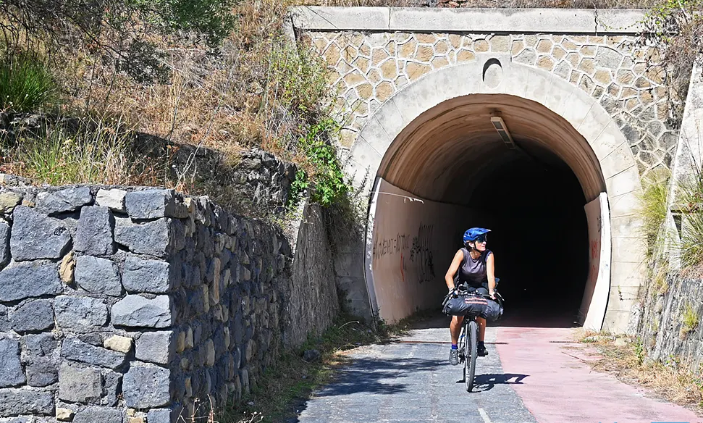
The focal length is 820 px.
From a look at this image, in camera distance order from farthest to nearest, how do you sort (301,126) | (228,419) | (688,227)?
(301,126) > (688,227) > (228,419)

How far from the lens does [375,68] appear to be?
1287 centimetres

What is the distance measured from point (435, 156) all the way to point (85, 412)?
11321 millimetres

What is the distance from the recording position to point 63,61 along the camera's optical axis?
31.0 ft

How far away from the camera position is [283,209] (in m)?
10.5

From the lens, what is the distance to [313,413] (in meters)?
6.98

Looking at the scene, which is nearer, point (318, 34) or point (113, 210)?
point (113, 210)

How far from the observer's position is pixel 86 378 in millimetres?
5069

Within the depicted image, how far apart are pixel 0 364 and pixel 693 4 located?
10.8 m

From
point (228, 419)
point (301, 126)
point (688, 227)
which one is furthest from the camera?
point (301, 126)

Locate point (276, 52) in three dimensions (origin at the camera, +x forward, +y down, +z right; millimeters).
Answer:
(12702, -2441, -1155)

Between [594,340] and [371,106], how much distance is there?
15.9ft

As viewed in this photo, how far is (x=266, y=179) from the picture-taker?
10296 mm

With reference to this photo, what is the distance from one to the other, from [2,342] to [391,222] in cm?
939

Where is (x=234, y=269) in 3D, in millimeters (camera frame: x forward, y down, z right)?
(6907, 486, -971)

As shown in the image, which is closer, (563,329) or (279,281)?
(279,281)

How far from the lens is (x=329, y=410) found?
7076mm

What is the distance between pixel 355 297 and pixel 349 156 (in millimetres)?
2180

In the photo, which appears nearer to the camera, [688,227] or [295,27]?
[688,227]

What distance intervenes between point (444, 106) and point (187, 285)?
26.4ft

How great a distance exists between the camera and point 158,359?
16.6ft

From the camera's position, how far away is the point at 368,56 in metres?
12.9

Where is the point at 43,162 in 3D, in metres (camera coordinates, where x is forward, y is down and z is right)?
(6.59, -0.39, -2.43)
